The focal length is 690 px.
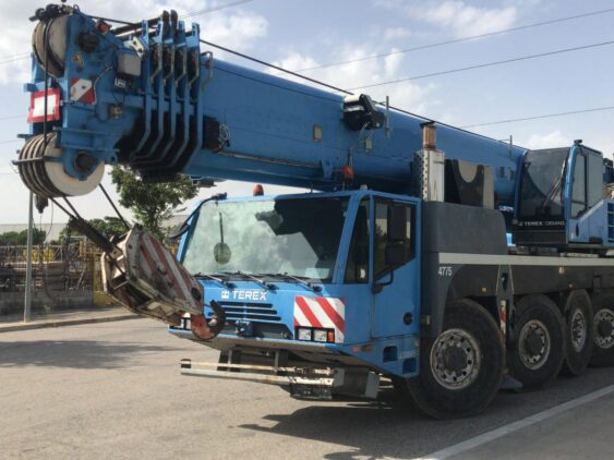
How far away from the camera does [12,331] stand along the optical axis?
60.2ft

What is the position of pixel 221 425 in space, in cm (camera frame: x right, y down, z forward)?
(-87, 202, 719)

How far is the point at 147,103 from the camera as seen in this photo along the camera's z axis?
589cm

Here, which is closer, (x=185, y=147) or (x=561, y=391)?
(x=185, y=147)

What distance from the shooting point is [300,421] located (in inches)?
291

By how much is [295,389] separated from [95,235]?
2319mm

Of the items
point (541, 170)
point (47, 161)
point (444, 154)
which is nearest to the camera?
point (47, 161)

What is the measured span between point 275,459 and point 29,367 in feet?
23.6

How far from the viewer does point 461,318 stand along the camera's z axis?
7460 mm

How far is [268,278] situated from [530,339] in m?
4.10

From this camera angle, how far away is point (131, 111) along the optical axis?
5.89m

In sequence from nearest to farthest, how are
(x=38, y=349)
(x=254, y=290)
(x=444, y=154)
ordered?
(x=254, y=290) → (x=444, y=154) → (x=38, y=349)

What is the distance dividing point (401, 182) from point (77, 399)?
15.9 ft

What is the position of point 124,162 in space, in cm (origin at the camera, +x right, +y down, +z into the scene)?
(-163, -60, 630)

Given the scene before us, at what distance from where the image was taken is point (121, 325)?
19511 mm

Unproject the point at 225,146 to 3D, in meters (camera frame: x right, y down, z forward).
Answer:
(-0.75, -0.77, 6.45)

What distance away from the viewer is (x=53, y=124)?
567 centimetres

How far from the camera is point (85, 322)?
20.5 metres

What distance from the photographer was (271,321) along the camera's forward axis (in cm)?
656

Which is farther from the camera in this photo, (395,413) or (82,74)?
(395,413)

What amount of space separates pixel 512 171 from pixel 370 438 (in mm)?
5407

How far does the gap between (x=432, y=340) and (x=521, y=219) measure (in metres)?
4.26

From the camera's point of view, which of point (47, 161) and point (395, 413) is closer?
point (47, 161)
